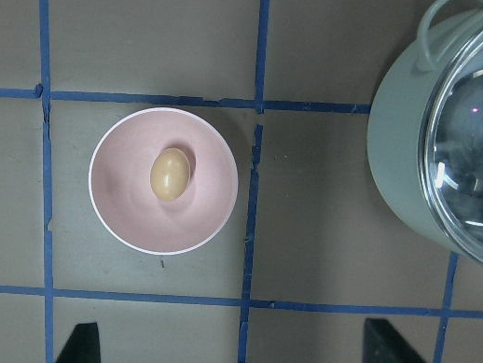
After rotating the frame by 180°, which direction from the egg at x=170, y=172, left or right, would you look to find the lid?

Left.

After mirroring the image top-to-bottom, is the lid on the left or right side?

Right.

